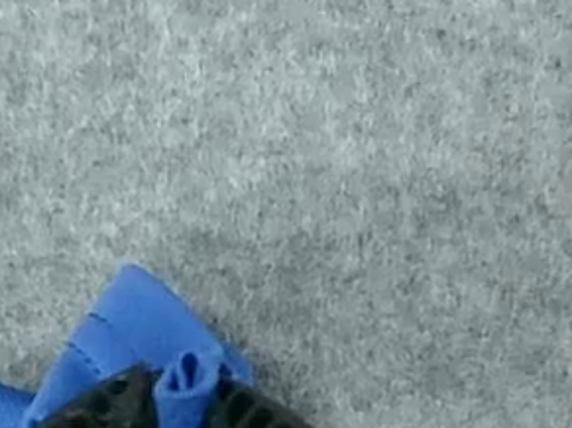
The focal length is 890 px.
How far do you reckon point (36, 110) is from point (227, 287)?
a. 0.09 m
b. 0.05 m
b. 0.05 m
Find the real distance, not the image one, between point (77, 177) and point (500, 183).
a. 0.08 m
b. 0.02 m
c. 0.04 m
a. 0.08 m
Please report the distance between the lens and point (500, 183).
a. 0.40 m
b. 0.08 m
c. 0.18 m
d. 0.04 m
c. 0.18 m
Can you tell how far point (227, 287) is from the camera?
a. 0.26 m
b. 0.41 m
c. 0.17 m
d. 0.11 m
c. 0.17 m
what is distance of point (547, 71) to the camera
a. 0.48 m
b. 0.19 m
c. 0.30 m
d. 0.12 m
b. 0.19 m
